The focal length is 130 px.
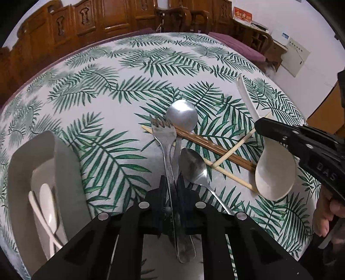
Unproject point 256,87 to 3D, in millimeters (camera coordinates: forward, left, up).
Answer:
(253, -207, 146)

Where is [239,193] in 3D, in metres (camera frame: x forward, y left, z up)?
(0.138, -0.081, -0.057)

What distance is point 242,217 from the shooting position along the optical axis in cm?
6.4

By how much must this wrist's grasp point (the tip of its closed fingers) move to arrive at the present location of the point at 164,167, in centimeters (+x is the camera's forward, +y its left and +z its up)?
(1.7, 0.9, 1.2)

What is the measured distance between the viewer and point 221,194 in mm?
137

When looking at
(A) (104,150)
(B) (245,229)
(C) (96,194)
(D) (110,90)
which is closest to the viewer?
(B) (245,229)

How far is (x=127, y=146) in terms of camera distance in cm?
15.7

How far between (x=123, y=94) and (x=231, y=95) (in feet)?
0.642

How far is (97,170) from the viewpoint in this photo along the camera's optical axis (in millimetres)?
140

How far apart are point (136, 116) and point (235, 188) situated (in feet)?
0.527

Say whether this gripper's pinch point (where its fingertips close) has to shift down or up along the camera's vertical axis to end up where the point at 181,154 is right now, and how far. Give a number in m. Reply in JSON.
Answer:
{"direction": "up", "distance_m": 0.026}

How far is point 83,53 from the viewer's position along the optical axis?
12.43 inches

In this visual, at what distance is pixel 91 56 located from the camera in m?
0.293

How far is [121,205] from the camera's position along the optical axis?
12.4 centimetres

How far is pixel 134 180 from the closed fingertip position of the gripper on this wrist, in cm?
4.2

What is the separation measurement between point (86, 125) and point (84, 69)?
0.704 ft

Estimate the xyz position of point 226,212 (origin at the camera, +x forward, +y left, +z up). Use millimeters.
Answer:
(127, -60, -74)

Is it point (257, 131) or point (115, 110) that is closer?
point (257, 131)

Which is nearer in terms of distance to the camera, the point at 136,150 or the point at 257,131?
the point at 257,131

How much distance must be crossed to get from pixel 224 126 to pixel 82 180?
8.09 inches

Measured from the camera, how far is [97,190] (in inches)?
5.06

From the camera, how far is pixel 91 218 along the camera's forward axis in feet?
0.366

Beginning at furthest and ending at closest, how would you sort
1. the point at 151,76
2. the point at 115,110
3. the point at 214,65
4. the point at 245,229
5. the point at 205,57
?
1. the point at 205,57
2. the point at 214,65
3. the point at 151,76
4. the point at 115,110
5. the point at 245,229

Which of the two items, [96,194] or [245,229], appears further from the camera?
[96,194]

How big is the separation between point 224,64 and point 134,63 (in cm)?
23.0

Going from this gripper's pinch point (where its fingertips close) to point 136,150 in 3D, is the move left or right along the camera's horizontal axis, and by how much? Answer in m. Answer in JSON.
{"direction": "left", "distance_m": 0.042}

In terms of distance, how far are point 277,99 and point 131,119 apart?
343 millimetres
